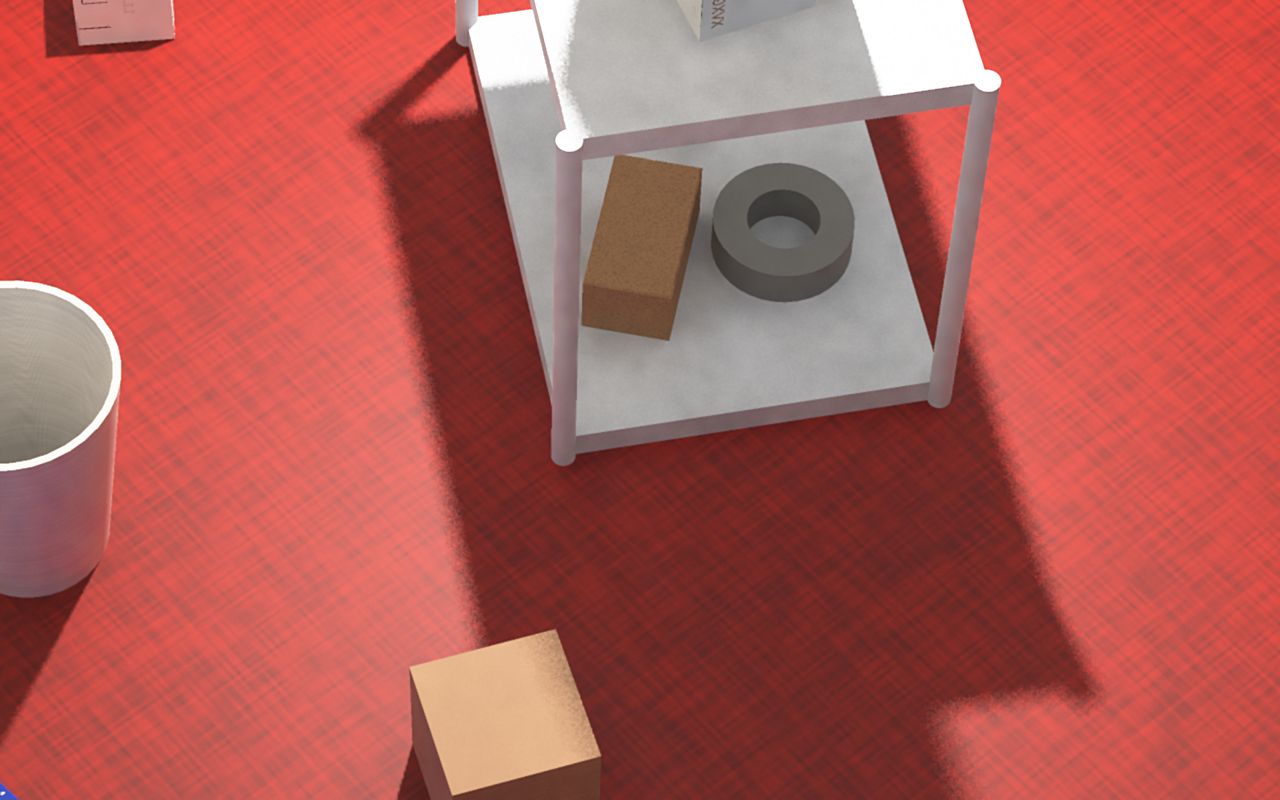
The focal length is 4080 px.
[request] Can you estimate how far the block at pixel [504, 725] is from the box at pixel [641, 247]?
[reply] 0.25 metres
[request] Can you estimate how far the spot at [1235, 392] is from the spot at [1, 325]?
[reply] 0.53 metres
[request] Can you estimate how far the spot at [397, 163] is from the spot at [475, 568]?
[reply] 0.22 metres
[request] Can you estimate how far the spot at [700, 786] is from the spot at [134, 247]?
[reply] 0.36 metres
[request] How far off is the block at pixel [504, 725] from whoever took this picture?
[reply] 1.58 metres
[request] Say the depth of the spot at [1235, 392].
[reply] 1.75 metres
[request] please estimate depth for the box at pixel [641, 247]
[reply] 1.73 metres
